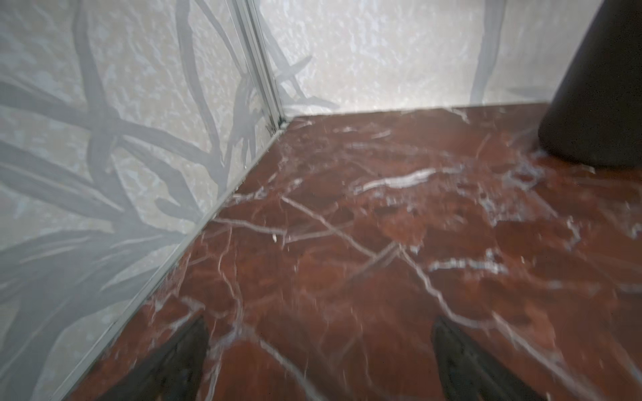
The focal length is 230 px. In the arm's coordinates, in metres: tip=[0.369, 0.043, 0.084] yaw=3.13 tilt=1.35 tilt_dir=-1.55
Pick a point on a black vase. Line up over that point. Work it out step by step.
Black vase: pixel (578, 116)
Going straight down, the gripper lands at: (339, 385)
Gap right in the picture ≈ 0.253 m
Gap up in the picture ≈ 0.172 m
Picture right, in the arm's axes = (cos(yaw), sin(yaw)) = (cos(3.13), sin(3.13)) = (-1.000, 0.012)
Picture up, in the arm's axes = (-sin(yaw), cos(yaw)) = (-0.012, -1.000)
Move = gap right × picture right + gap up × picture up = 0.253 × (-1.000, 0.012) + 0.172 × (-0.012, -1.000) = (-0.255, -0.169) m
Goal = tip + move = (0.369, 0.043) + (-0.255, -0.169) = (0.114, -0.126) m
Length of the move = √((-0.255)² + (-0.169)²) = 0.306 m
Lined up to begin with (within 0.02 m)? 0.306 ≥ 0.02, so no
